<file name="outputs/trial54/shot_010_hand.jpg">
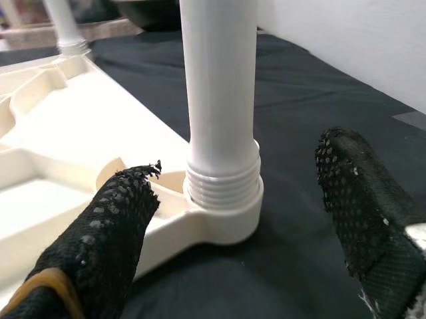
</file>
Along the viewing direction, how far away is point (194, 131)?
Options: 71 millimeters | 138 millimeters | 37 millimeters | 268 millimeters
138 millimeters
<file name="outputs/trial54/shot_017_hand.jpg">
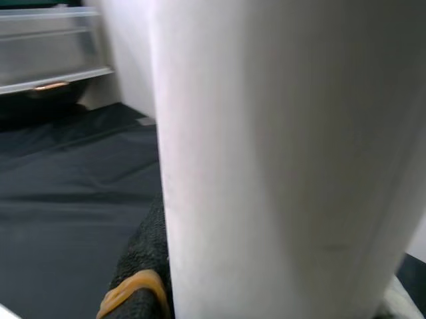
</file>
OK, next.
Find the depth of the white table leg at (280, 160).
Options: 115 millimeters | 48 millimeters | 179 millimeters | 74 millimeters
48 millimeters
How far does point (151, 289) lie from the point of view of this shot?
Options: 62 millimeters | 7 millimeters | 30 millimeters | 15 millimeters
62 millimeters
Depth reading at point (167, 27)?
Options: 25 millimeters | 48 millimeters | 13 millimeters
48 millimeters
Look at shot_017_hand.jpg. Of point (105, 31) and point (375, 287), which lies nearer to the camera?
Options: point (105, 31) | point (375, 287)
point (375, 287)
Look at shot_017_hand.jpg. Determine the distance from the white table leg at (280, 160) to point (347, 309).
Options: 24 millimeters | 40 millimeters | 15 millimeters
40 millimeters
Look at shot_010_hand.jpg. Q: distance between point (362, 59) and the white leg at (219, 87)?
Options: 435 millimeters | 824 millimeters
435 millimeters
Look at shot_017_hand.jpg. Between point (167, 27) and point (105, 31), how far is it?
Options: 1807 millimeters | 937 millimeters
937 millimeters
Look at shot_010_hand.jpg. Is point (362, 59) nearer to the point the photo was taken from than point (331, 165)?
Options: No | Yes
No
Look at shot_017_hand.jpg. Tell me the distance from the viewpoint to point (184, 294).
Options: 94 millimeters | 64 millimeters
64 millimeters
